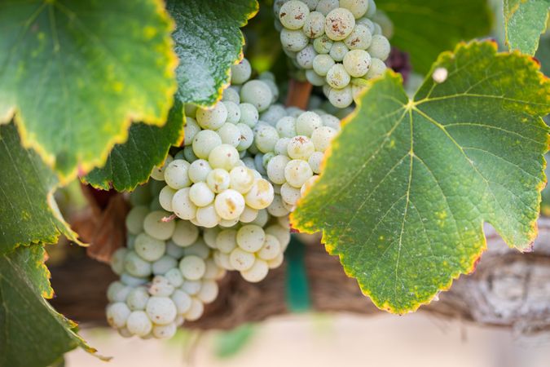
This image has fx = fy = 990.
What's the spatial distance between the bunch of white wine grapes located at [160, 275] and the grape leaf located at [139, 153]? -> 8.5 centimeters
Depth of the grape leaf located at [139, 153] from the viewer? -> 43.8 centimeters
